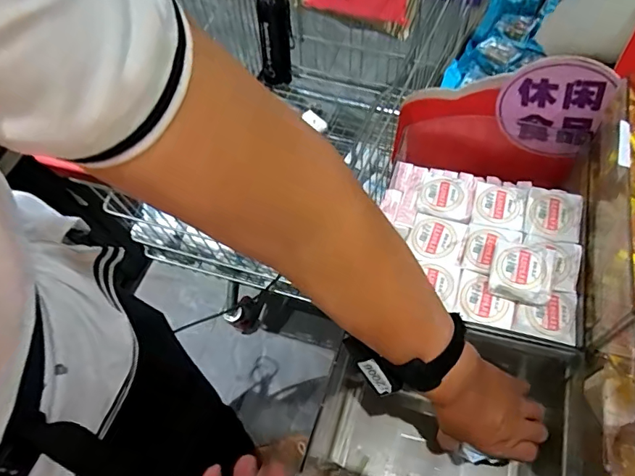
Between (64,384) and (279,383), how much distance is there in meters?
0.928

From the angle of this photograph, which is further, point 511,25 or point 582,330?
point 511,25

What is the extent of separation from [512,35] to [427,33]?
36.2 cm

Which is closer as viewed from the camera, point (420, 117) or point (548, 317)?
point (548, 317)

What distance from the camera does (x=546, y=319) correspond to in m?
0.457

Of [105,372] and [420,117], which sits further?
[420,117]

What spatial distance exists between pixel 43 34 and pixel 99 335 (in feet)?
0.951

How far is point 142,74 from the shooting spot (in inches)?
7.58

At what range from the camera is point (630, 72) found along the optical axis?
0.483 meters

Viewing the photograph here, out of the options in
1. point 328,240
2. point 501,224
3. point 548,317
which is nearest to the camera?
point 328,240

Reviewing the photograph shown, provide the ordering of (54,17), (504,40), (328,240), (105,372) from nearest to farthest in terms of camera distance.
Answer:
(54,17) → (328,240) → (105,372) → (504,40)

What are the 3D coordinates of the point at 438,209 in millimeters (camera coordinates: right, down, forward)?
(146, -34, 544)

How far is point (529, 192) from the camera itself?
0.533m

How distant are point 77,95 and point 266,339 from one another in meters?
1.171

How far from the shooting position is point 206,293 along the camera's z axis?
1.359 metres

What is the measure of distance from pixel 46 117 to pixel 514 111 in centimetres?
53.9

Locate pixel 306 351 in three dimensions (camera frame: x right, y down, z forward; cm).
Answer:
(-1.9, 30.8, 129.0)

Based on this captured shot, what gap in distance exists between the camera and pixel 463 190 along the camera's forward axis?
0.556 meters

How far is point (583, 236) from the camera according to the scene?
50.0 cm

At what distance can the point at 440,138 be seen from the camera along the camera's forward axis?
2.300ft

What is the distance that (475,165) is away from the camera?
0.735 meters

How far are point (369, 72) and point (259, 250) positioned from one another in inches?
37.88

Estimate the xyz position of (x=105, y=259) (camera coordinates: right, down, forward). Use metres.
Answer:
(-0.184, 0.020, 0.466)
